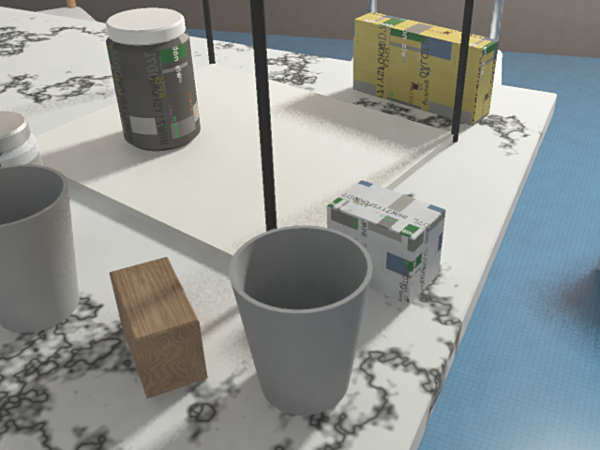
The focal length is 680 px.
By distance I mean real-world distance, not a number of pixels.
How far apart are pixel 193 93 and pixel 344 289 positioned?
14.27 inches

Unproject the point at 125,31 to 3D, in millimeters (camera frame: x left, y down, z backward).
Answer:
(169, -187, -664)

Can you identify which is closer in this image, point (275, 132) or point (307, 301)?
point (307, 301)

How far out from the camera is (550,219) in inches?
82.25

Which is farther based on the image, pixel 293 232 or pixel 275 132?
pixel 275 132

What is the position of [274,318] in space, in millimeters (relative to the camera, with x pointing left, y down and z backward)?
(14, 53, -384)

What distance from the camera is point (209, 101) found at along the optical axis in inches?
33.21

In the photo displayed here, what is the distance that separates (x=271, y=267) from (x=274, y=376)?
72mm

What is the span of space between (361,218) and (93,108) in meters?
0.478

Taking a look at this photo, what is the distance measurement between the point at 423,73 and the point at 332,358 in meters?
0.491

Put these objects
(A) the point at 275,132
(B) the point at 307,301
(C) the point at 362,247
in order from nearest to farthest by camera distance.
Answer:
(C) the point at 362,247, (B) the point at 307,301, (A) the point at 275,132

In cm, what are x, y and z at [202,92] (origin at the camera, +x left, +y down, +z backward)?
(12.3, -16.9, -86.8)

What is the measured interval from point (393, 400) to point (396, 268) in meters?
0.109

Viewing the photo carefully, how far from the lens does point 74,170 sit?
27.84 inches

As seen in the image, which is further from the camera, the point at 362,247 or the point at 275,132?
the point at 275,132

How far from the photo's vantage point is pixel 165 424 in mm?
442

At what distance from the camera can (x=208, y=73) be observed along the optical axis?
3.022ft

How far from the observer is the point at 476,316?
5.680 ft

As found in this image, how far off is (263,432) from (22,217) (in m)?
0.260

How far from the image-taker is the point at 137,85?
69.0cm

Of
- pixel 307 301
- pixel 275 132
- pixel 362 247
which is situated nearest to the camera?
pixel 362 247

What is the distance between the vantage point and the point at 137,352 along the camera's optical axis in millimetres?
435

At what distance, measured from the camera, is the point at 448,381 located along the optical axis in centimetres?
155.2
